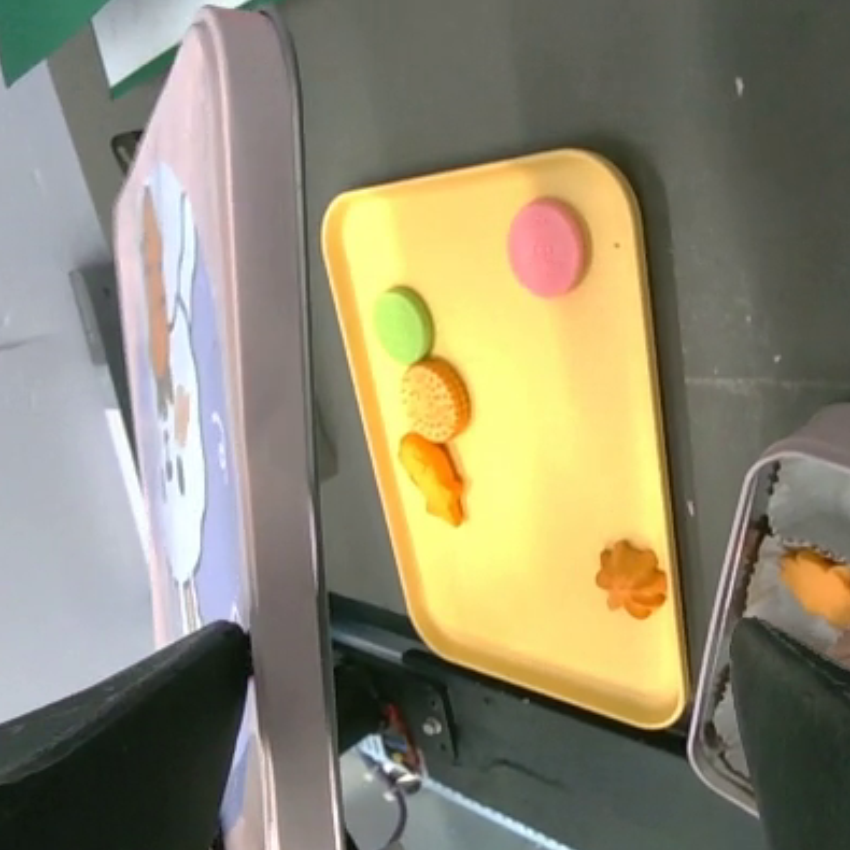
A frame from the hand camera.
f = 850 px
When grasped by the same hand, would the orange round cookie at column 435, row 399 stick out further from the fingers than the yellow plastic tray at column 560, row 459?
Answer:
No
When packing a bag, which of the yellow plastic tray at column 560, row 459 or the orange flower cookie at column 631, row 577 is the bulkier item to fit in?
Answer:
The yellow plastic tray
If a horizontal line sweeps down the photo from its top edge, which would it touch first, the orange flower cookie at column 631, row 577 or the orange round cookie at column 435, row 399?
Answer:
The orange round cookie
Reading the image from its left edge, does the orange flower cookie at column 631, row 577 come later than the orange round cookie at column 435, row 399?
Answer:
Yes
